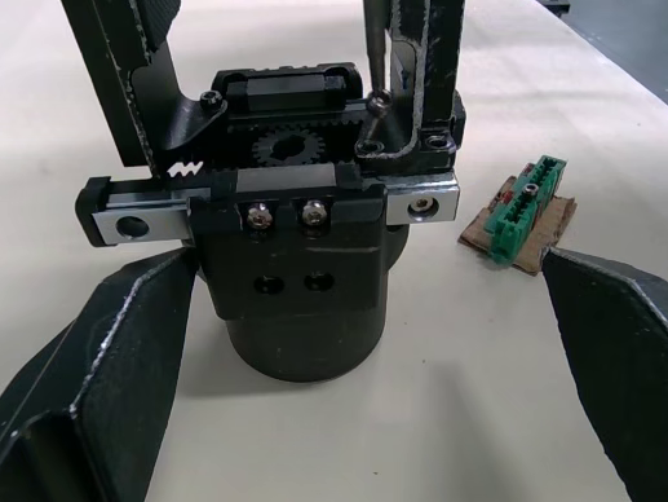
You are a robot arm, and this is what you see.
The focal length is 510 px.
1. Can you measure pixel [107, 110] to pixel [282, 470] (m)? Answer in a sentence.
My estimate is 0.087 meters.
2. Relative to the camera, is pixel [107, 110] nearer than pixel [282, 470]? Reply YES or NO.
YES
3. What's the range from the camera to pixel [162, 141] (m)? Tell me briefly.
Somewhere near 0.101 meters.
